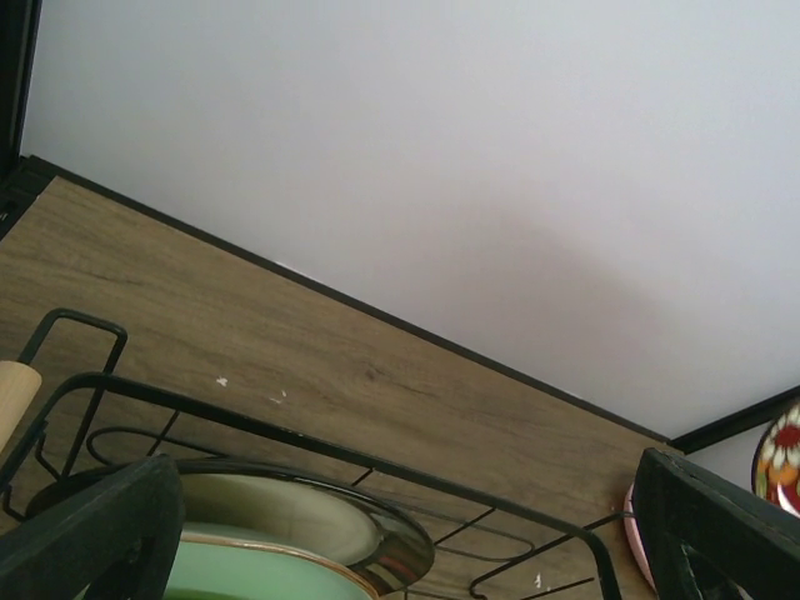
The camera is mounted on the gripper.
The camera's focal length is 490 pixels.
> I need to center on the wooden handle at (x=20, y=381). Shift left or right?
left
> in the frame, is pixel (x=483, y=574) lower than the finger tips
yes
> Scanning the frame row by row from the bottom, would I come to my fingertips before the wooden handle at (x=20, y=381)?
yes
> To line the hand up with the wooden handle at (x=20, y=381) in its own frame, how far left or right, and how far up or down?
left: 15.3 cm and down: 3.7 cm
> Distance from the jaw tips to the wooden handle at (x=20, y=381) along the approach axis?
about 8.9 cm
